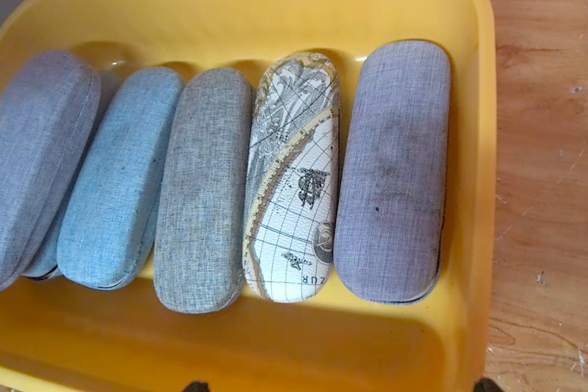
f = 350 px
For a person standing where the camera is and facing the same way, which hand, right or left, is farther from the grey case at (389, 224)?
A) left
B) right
A
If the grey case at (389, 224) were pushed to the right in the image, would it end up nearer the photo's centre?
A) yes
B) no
B
